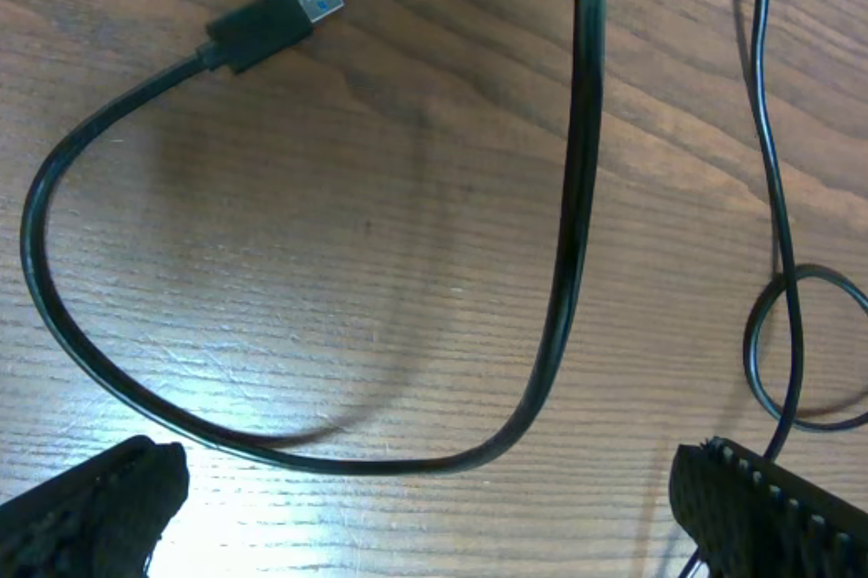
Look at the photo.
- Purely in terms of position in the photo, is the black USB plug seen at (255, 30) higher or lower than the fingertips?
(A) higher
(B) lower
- A
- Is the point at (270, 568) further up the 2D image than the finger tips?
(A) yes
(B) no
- B
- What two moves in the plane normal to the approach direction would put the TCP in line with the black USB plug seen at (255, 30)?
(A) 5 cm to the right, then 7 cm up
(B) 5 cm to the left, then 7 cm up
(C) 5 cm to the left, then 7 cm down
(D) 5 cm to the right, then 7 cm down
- B
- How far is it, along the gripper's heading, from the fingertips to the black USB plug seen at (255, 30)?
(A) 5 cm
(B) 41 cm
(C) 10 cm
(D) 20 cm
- C
